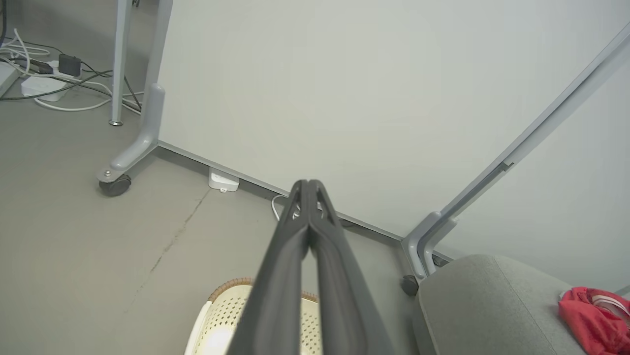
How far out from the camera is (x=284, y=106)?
64.4cm

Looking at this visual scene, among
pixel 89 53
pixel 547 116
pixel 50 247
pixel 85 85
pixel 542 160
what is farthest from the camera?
pixel 89 53

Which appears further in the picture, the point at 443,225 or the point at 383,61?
the point at 443,225

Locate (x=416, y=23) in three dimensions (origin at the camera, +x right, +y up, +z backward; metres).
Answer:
(0.230, 0.333, -0.536)

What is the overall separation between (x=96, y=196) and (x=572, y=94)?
1.26 meters

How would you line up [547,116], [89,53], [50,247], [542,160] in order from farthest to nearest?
[89,53] → [542,160] → [547,116] → [50,247]

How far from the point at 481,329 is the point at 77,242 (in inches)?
33.54

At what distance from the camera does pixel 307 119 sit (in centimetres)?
66.2

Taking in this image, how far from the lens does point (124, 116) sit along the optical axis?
0.83 metres

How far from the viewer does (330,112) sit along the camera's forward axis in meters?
0.65

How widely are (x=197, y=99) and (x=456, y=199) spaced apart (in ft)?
2.83

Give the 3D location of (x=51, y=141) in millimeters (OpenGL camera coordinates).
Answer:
(-718, 78, -615)

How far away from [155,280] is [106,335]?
0.385 feet

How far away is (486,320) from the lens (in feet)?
1.54

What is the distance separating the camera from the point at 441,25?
53.8cm

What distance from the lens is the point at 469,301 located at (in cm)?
51.9

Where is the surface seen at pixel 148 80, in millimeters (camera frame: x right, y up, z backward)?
(-432, 233, -609)

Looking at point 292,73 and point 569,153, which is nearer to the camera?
point 292,73

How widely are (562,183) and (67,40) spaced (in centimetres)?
207.6

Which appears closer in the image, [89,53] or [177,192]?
[177,192]

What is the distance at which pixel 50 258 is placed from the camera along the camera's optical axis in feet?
1.41

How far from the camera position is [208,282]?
540 mm

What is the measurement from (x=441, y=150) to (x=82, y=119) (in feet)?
3.67
